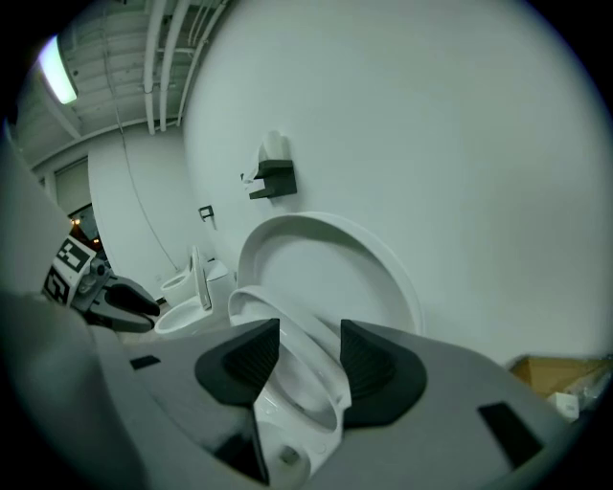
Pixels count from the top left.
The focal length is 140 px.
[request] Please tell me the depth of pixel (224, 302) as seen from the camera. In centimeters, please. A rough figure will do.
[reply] Depth: 95 cm.
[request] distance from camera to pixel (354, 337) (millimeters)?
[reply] I'd say 83 mm.
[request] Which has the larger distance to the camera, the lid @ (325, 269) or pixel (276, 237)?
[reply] Pixel (276, 237) is farther.
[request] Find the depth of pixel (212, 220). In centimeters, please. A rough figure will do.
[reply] Maybe 131 cm.
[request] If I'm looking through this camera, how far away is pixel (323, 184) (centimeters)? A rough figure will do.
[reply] I'd say 35 cm.
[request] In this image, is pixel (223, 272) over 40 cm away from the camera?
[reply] Yep.
